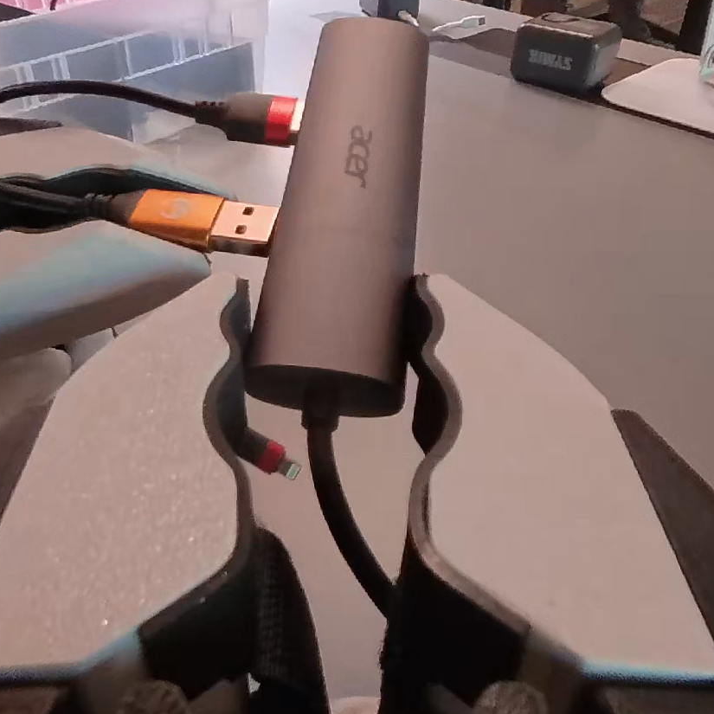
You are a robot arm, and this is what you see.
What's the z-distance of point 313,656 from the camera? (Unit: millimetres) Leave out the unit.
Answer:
207
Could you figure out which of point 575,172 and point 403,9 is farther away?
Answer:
point 403,9
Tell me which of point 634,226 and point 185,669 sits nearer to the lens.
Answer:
point 185,669
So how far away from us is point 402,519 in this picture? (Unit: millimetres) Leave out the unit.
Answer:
251
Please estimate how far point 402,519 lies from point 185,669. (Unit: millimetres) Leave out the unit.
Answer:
184
